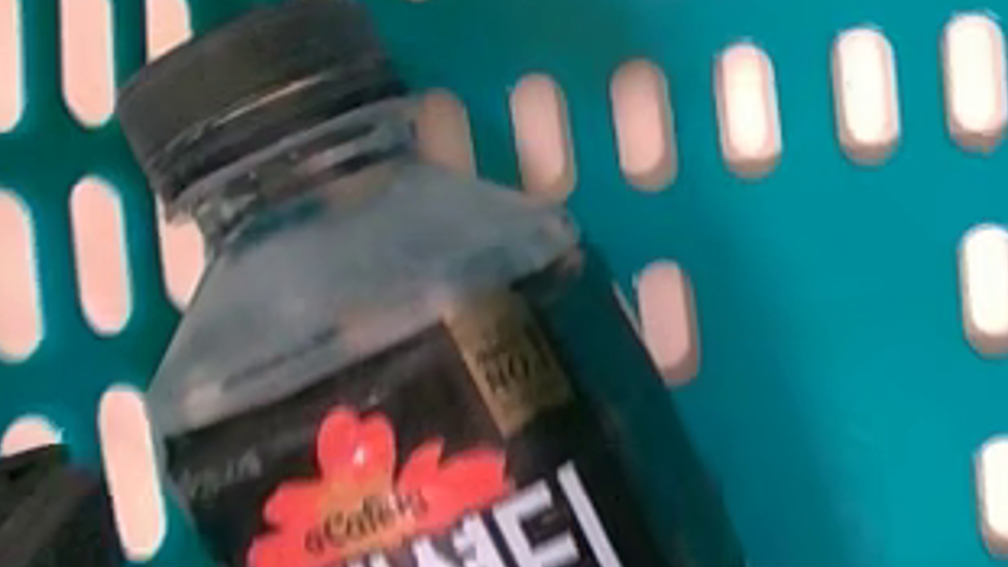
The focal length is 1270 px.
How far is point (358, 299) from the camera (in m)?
0.17
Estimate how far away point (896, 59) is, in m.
0.21
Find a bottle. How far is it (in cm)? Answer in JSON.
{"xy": [429, 458], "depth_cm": 16.5}
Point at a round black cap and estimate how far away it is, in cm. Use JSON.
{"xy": [306, 59], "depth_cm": 17.6}
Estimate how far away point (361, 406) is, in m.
0.16
